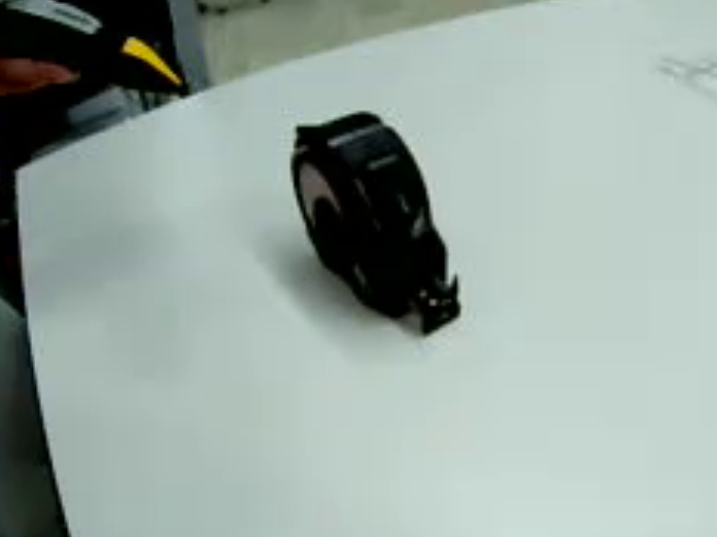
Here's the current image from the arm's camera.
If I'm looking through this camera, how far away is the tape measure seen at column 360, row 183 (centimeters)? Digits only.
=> 29.8
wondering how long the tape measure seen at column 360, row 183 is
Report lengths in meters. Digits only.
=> 0.102
